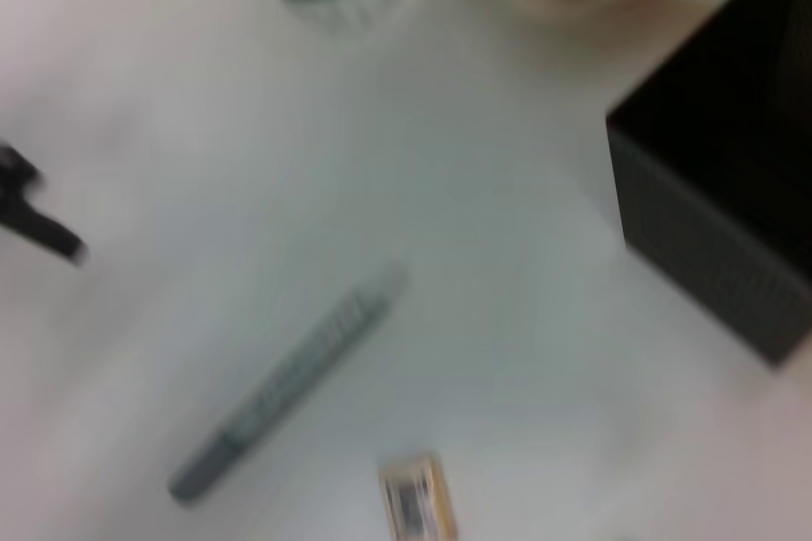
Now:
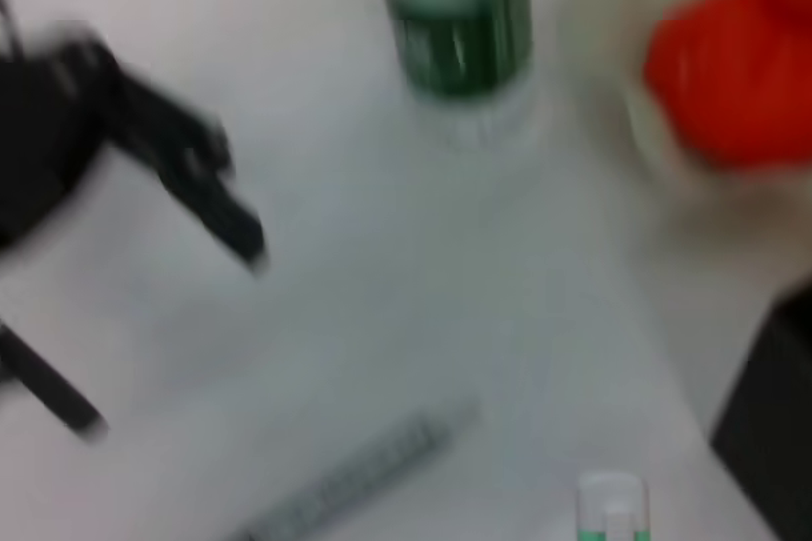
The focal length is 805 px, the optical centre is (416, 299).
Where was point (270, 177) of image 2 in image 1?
[153, 87]
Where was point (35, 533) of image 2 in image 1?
[37, 480]
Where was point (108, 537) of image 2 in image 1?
[102, 467]
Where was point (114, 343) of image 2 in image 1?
[54, 290]
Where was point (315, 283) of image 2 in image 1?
[224, 184]
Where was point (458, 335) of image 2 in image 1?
[371, 201]
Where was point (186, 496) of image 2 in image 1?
[159, 415]
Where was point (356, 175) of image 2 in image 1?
[236, 61]
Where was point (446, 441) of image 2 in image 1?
[381, 306]
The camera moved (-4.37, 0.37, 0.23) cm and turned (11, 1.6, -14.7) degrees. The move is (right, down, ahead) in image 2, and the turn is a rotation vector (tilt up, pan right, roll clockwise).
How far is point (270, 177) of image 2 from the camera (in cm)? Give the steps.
In image 1: (153, 87)
Lens distortion: small
With the camera's turn undone = (153, 87) rotated by (-11, -1.6, 14.7) degrees = (180, 183)
Disparity in x = 180 - 270 = -90 px
Pixels from centre = 180 - 416 = -236 px
Depth = (focal length * move right - pixels from centre * move ahead) / disparity = (805 * (-4.37) - (-236) * 0.23) / (-90) = (-3517.85 - (-54.28)) / (-90) = -3463.57 / (-90) = 38.5 cm
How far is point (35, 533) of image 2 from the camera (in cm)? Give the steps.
In image 1: (37, 480)
Lens distortion: small
With the camera's turn undone = (37, 480) rotated by (-11, -1.6, 14.7) degrees = (-68, 538)
Disparity in x = -68 - 35 = -103 px
Pixels from centre = -68 - 416 = -484 px
Depth = (focal length * move right - pixels from centre * move ahead) / disparity = (805 * (-4.37) - (-484) * 0.23) / (-103) = (-3517.85 - (-111.32)) / (-103) = -3406.53 / (-103) = 33.1 cm
